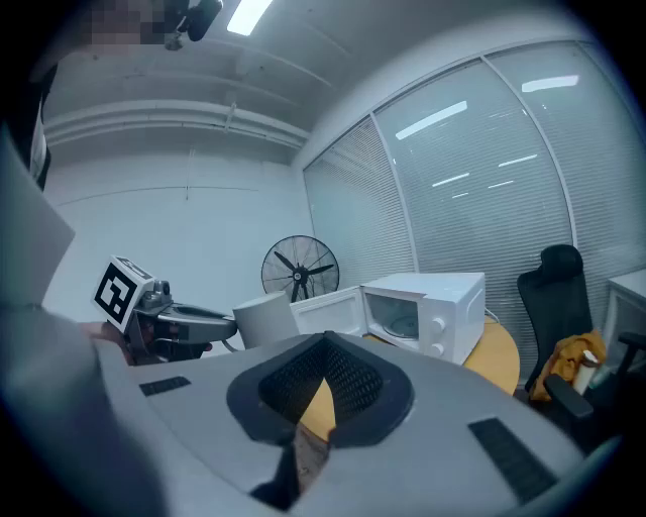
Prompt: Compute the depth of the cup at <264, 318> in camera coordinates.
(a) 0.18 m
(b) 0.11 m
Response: (a)

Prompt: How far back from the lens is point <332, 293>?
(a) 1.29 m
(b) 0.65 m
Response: (b)

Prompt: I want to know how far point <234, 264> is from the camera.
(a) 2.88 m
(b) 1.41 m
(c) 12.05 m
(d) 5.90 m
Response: (b)

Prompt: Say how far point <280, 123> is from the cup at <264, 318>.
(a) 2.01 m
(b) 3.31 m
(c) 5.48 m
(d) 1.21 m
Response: (a)

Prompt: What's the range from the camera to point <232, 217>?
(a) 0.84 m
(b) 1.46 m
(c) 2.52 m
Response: (b)

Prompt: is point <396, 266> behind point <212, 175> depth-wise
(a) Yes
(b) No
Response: (b)

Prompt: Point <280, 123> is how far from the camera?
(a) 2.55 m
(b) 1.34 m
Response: (b)

